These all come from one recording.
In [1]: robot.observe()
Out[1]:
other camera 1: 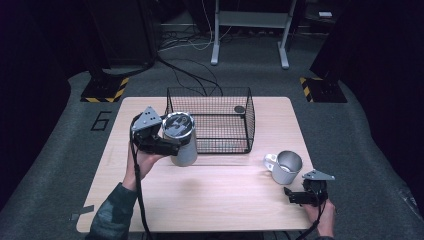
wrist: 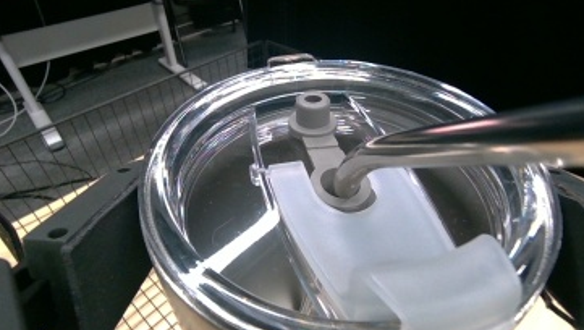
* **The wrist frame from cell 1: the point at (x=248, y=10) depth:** 1.58 m.
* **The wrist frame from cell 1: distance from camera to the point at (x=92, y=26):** 1.75 m.
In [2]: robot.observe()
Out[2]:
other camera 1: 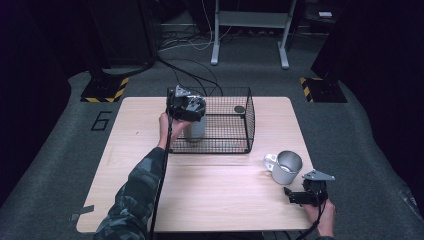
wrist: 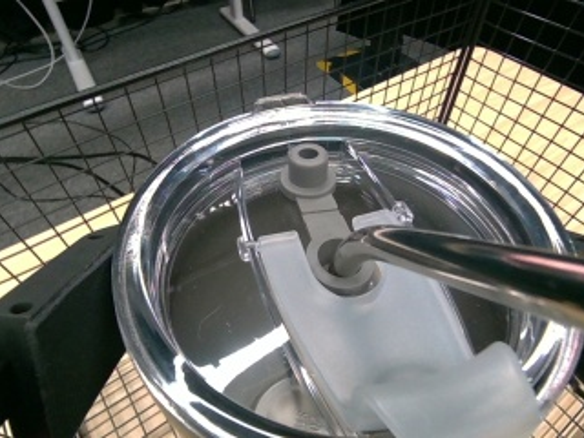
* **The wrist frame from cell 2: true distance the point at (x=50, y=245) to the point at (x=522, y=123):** 0.44 m.
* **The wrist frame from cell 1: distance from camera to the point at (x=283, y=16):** 1.51 m.
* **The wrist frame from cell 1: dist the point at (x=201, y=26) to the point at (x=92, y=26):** 0.88 m.
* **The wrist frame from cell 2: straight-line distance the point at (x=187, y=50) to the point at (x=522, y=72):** 1.56 m.
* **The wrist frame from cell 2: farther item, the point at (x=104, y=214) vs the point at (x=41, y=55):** The point at (x=41, y=55).
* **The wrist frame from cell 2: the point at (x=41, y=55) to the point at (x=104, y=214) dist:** 1.77 m.
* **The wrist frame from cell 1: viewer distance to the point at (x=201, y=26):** 2.50 m.
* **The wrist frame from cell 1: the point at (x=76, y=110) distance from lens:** 1.79 m.
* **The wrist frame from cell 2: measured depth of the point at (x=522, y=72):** 0.46 m.
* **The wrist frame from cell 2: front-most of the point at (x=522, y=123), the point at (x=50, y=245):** The point at (x=50, y=245).
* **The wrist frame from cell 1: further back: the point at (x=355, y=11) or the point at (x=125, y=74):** The point at (x=125, y=74).
